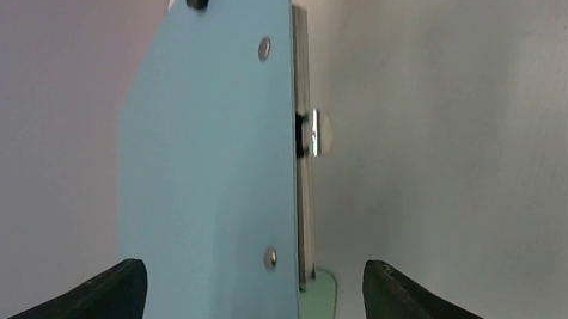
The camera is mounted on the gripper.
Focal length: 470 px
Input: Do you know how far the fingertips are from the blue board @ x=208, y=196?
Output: 6.1 centimeters.
